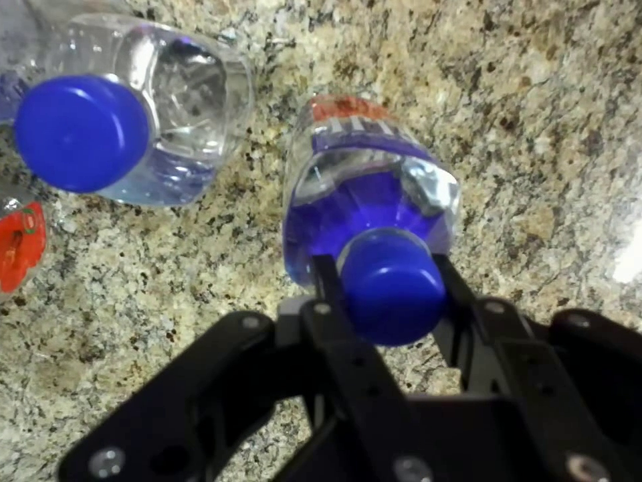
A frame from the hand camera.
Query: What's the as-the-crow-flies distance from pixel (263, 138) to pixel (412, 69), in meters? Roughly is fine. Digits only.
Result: 0.10
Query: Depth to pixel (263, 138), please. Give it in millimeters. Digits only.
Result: 302
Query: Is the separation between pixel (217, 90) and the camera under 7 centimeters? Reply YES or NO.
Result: NO.
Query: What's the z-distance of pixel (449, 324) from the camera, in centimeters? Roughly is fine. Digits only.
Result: 14
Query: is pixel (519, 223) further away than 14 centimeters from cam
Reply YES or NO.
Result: YES.
